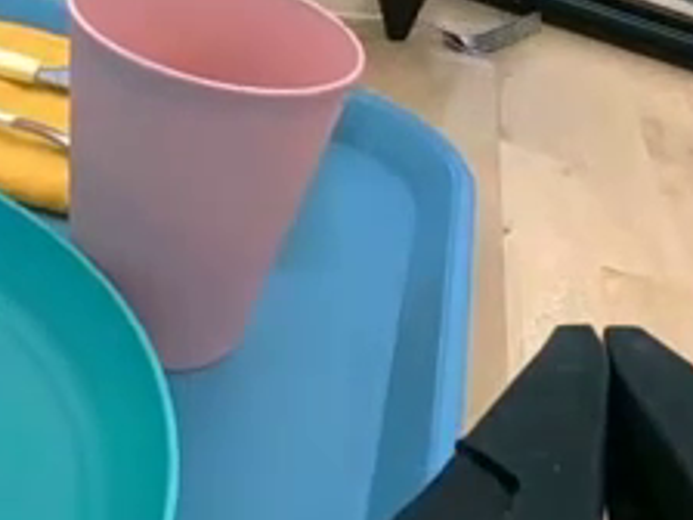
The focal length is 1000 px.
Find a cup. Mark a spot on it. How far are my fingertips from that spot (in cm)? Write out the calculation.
Where the fingertips would meet: at (594, 363), depth ≈ 10.9 cm
Cup: at (215, 54), depth ≈ 30.1 cm
Ahead = object depth − fingertip depth = 30.1 − 10.9 = 19.2 cm
Right of the fingertips ≈ -9.6 cm
Down from the fingertips ≈ -6.0 cm
Distance = √(ahead² + right² + down²) = √(19.2² + (-9.6)² + (-6.0)²) = 22.3 cm
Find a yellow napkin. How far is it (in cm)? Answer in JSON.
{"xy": [1, 156], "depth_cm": 34.8}
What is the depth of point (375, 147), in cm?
46.7
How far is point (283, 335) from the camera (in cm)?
34.7
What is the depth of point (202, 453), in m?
0.292
